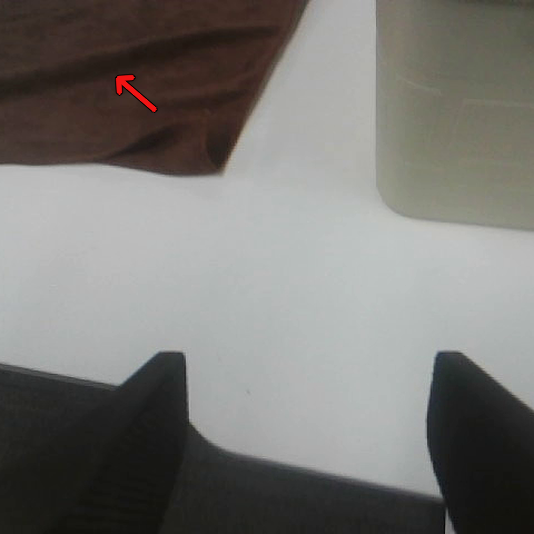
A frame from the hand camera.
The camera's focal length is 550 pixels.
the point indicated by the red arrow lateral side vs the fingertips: left
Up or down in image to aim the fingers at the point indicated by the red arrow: up
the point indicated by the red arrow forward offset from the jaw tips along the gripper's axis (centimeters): 40
